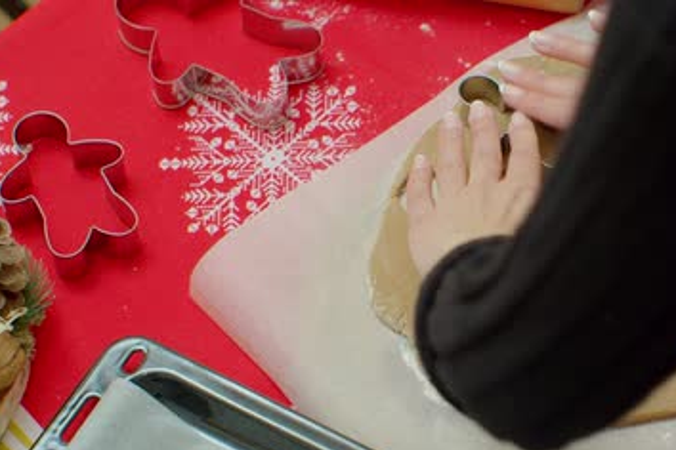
how far apart the gingerbread dough at (671, 393) and the cookie cutter shape at (83, 161)
(in cm)
42.0
Edge to edge, how wide is the cookie cutter shape at (83, 161)? (in cm)
8.5
Range to the gingerbread dough at (671, 393)? (in cm)
94.4
How far does the camera sit from the white parchment paper at (421, 431)? (in cm)
94.1
The cookie cutter shape at (83, 161) is how far from the camera? (in cm)
105.4
